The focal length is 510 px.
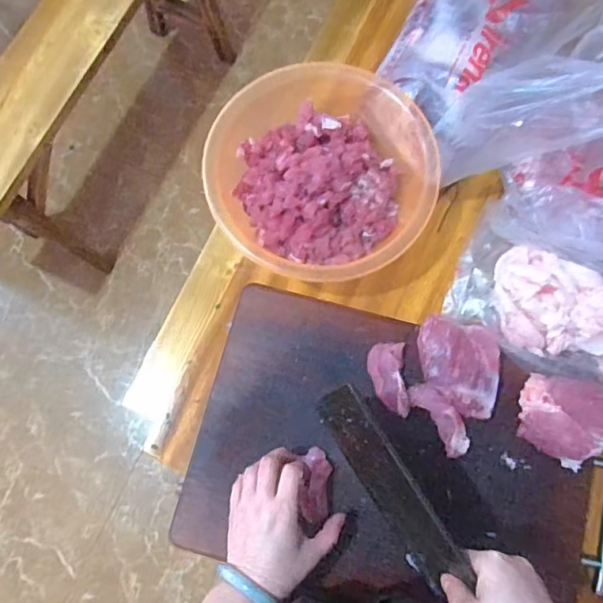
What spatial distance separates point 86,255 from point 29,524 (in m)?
0.626

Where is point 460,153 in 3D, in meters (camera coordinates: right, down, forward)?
(0.166, -0.155, 0.527)

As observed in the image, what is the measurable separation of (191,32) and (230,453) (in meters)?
1.225

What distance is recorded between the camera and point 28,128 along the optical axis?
0.903m

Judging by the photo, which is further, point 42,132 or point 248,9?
point 248,9

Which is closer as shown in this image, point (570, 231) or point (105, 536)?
point (570, 231)

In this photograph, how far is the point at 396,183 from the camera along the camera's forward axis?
1.902 ft

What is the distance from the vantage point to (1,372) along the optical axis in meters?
1.203

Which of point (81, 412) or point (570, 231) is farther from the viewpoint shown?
point (81, 412)

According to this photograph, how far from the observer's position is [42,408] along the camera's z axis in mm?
1201

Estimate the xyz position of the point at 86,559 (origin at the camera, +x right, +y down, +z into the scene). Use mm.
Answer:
(-473, 567, 1135)

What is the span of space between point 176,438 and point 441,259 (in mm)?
355

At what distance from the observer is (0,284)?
4.023 feet

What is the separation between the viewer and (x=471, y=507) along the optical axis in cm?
51.2

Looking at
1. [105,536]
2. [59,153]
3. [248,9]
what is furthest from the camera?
[248,9]

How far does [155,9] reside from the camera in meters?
1.325

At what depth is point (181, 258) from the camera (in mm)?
1282

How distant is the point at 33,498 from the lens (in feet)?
3.810

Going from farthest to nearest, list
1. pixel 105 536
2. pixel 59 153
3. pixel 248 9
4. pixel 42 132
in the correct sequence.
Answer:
pixel 248 9
pixel 59 153
pixel 105 536
pixel 42 132

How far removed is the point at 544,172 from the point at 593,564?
404mm

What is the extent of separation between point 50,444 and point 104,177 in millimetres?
671

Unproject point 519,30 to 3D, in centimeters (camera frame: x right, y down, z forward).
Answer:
(23.6, -29.4, 54.2)

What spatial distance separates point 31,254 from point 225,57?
720 millimetres
